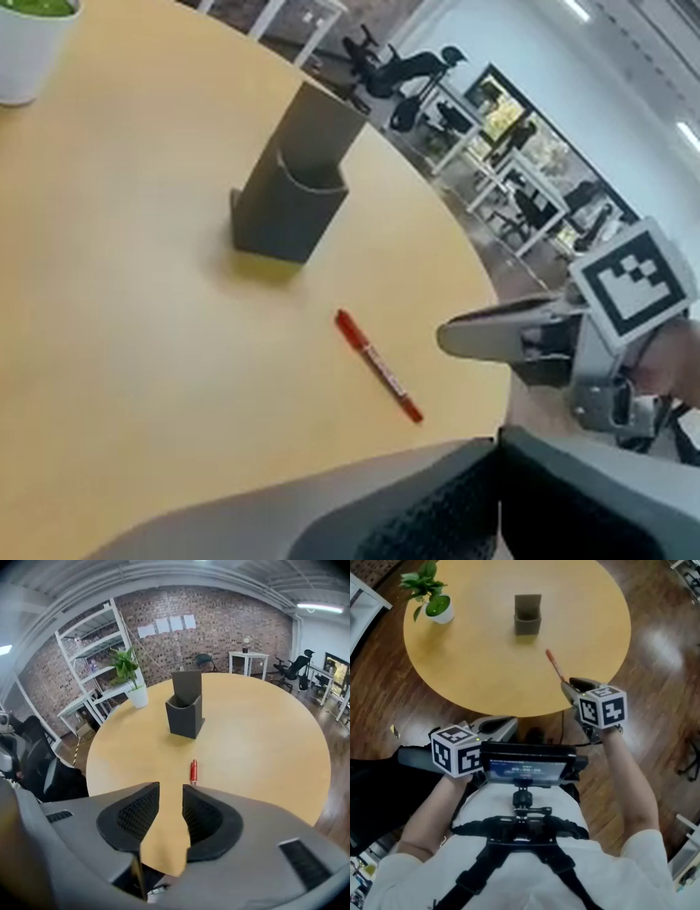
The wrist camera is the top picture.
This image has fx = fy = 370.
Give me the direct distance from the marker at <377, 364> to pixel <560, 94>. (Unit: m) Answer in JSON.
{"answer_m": 4.77}
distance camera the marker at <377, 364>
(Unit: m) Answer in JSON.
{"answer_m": 0.37}
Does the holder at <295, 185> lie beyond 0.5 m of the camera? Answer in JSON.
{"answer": false}
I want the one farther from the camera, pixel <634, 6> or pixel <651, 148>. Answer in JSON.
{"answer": "pixel <651, 148>"}
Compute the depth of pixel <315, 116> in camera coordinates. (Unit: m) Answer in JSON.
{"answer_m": 0.35}
